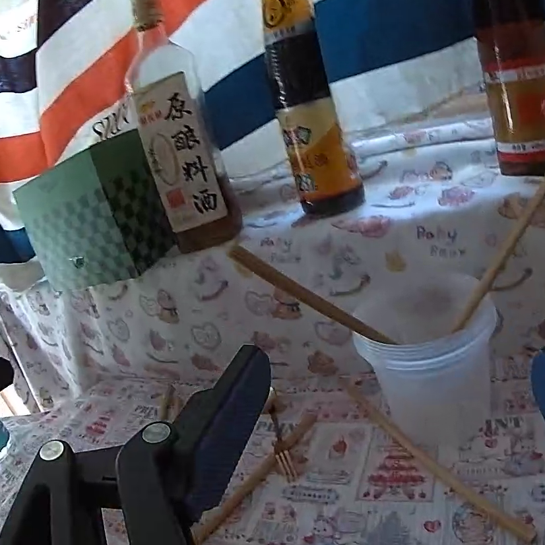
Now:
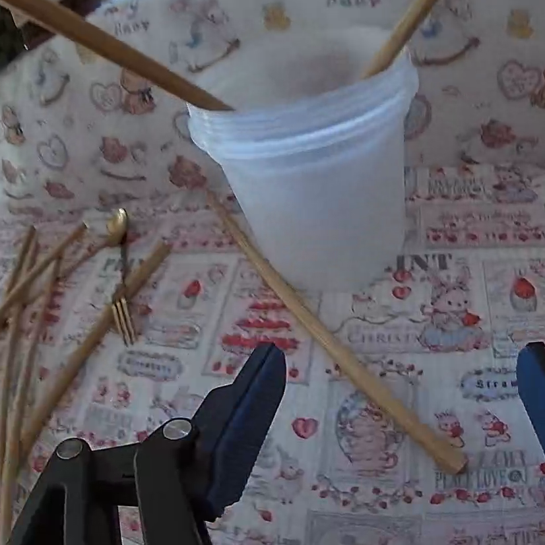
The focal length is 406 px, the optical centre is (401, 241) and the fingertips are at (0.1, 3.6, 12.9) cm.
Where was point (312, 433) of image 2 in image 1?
[437, 529]
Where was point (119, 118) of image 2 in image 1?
[269, 319]
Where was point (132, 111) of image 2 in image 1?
[281, 316]
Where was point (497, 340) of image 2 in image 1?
out of view
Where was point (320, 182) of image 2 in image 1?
[440, 382]
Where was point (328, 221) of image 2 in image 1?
[444, 403]
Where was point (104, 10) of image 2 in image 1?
[260, 241]
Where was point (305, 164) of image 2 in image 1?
[432, 373]
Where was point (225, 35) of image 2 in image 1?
[359, 272]
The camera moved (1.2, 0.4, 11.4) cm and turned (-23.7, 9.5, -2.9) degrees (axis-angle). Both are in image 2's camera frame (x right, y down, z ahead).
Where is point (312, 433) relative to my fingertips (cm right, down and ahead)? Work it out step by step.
In image 1: (437, 529)
Lens distortion: too large to triangulate
Depth by eye ≈ 14.8 cm
Right of the camera ≈ -3.6 cm
Down from the camera ≈ 7.7 cm
Offset = (right, down, depth) - fingertips = (-3.6, 7.7, 14.8) - (0.1, 3.6, 12.9) = (-3.7, 4.1, 1.9) cm
Between the fingers? no
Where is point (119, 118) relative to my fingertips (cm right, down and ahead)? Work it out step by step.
In image 1: (269, 319)
Lens distortion: too large to triangulate
Depth by eye ≈ 21.6 cm
Right of the camera ≈ -19.1 cm
Down from the camera ≈ -8.4 cm
Offset = (right, down, depth) - fingertips = (-19.1, -8.4, 21.6) - (0.1, 3.6, 12.9) = (-19.2, -12.0, 8.7) cm
Between the fingers? no
